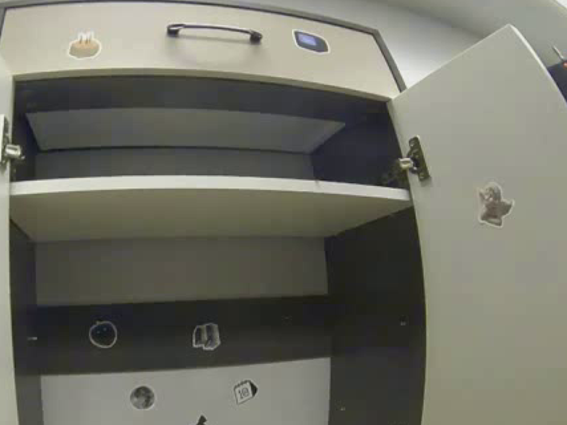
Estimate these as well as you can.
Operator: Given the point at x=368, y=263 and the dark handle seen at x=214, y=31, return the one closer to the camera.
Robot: dark handle seen at x=214, y=31
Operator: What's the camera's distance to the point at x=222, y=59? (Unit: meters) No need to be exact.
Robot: 0.48
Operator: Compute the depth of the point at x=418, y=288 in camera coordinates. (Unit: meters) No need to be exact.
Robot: 0.51
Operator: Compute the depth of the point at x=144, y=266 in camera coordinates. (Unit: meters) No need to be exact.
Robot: 0.61
